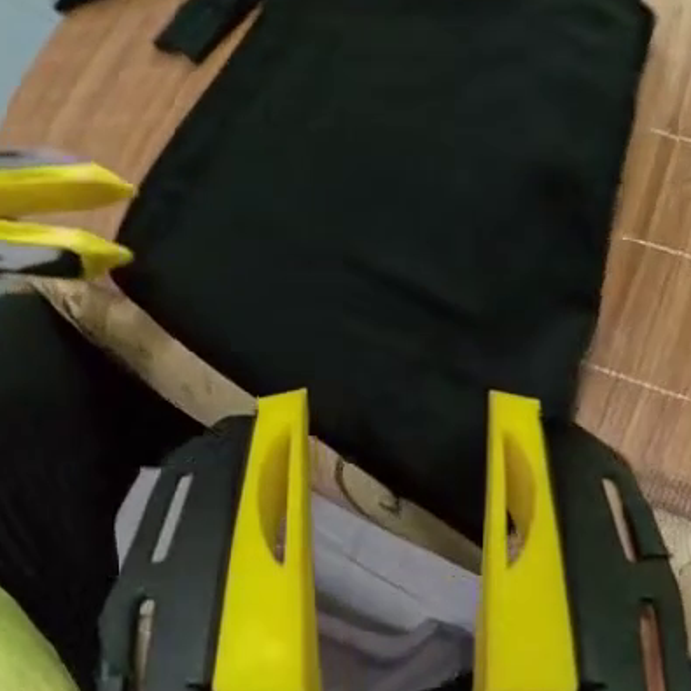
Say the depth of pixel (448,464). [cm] Pixel (448,464) sits about 25.0 centimeters away.
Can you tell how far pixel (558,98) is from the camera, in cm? 25.2 centimeters or so.
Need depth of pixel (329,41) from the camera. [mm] Maybe 360 millimeters.
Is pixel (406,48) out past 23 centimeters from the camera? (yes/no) yes
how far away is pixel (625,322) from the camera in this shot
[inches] Maybe 9.7 inches.
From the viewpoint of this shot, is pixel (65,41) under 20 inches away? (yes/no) no
